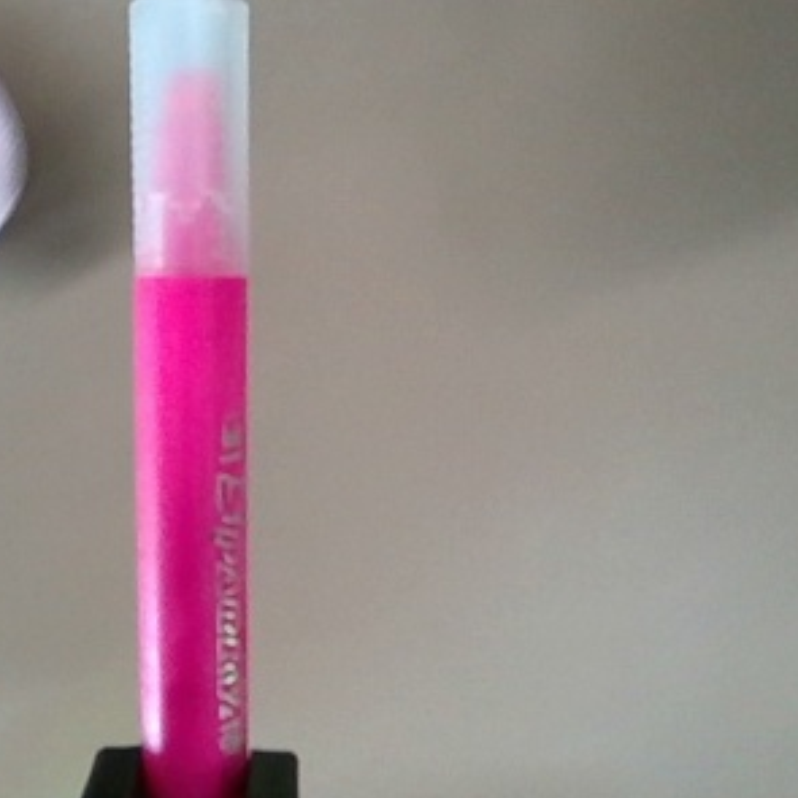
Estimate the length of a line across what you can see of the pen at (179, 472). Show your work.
Physical size ≈ 1.5 cm
Edges: (137, 472), (248, 474)
Size in pixels = √((248 - 137)² + (474 - 472)²) = 111 px
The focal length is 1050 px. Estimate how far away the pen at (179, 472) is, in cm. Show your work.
Depth = focal length × physical size / size in pixels = 1050 × 1.5 / 111 = 14.2 cm
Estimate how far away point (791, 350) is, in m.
0.316
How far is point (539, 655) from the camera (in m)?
0.442
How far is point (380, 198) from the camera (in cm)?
30.6
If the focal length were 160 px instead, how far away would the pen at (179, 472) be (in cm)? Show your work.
Depth = focal length × physical size / size in pixels = 160 × 1.5 / 111 = 2.2 cm
